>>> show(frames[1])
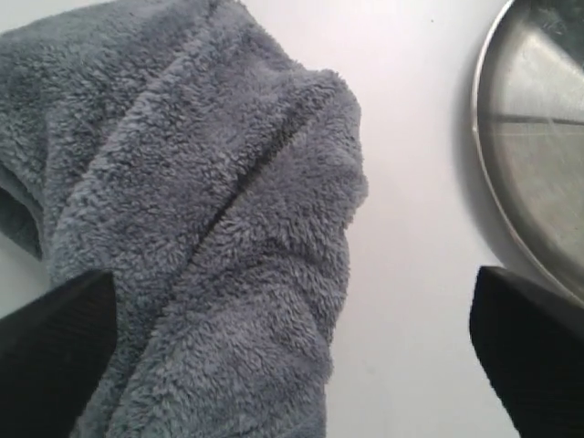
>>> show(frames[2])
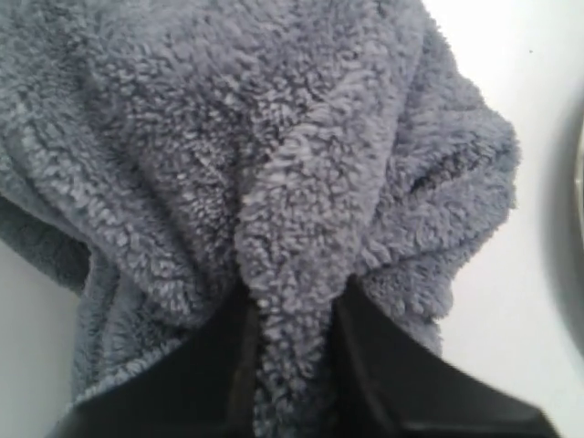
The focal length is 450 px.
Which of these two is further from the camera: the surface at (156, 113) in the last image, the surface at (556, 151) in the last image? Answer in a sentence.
Between the surface at (156, 113) in the last image and the surface at (556, 151) in the last image, the one lying at greater depth is the surface at (556, 151) in the last image.
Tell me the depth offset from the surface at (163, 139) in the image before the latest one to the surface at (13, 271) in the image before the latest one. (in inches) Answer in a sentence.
The distance from the camera to the surface at (13, 271) in the image before the latest one exceeds that to the surface at (163, 139) in the image before the latest one by 4.2 inches.
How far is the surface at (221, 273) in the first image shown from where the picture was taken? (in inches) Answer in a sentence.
The estimated depth of the surface at (221, 273) in the first image shown from the camera is 6.3 inches.
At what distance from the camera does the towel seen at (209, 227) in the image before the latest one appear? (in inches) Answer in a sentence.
The z-distance from the camera to the towel seen at (209, 227) in the image before the latest one is 6.5 inches.
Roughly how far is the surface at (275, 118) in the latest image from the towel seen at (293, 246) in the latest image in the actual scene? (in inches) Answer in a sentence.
The real-world distance between the surface at (275, 118) in the latest image and the towel seen at (293, 246) in the latest image is approximately 1.2 inches.
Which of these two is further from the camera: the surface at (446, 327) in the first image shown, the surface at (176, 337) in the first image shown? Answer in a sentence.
Ranking the surface at (446, 327) in the first image shown and the surface at (176, 337) in the first image shown by depth, the farther comes out as the surface at (446, 327) in the first image shown.
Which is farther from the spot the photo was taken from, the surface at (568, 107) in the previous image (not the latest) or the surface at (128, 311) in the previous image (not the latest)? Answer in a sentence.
Given the surface at (568, 107) in the previous image (not the latest) and the surface at (128, 311) in the previous image (not the latest), the farther one from the lens is the surface at (568, 107) in the previous image (not the latest).
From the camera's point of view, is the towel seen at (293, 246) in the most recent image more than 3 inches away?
yep
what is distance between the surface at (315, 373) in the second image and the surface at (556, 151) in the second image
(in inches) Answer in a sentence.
The estimated distance from the surface at (556, 151) in the second image to the surface at (315, 373) in the second image is 8.0 inches.
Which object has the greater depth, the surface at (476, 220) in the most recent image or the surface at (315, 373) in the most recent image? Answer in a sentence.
Between the surface at (476, 220) in the most recent image and the surface at (315, 373) in the most recent image, the more distant from the lens is the surface at (476, 220) in the most recent image.
